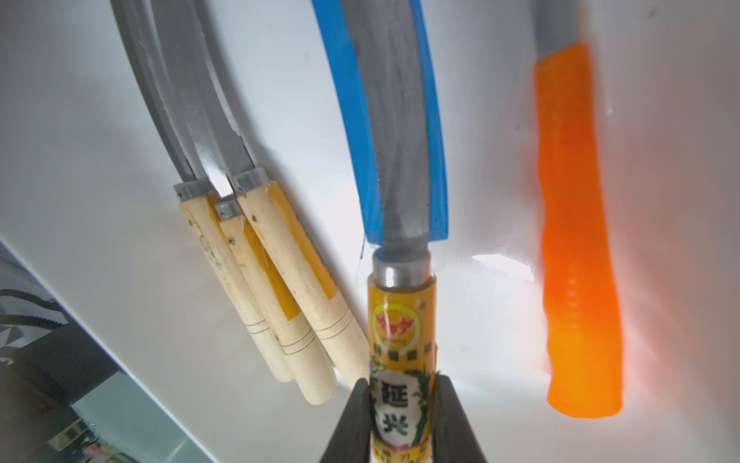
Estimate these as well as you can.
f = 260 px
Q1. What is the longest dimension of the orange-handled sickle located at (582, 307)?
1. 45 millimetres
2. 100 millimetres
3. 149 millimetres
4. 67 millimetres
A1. 3

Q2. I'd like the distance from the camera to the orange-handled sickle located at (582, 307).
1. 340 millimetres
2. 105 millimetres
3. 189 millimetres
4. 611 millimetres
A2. 2

